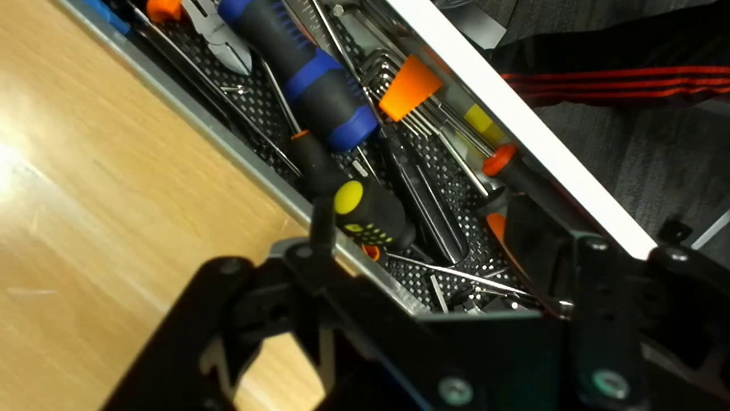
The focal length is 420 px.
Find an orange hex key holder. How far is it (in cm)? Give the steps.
Pixel: (411, 88)
Opposite edges: (393, 78), (420, 104)
Span in pixels = sqrt((420 - 393)^2 + (104 - 78)^2) = 37 px
True span: about 3.1 cm
Distance = focal length * true span / span in pixels = 420 * 3.1 / 37 = 35.2 cm
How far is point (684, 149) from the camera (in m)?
1.353
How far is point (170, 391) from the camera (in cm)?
7.2
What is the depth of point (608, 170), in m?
1.352
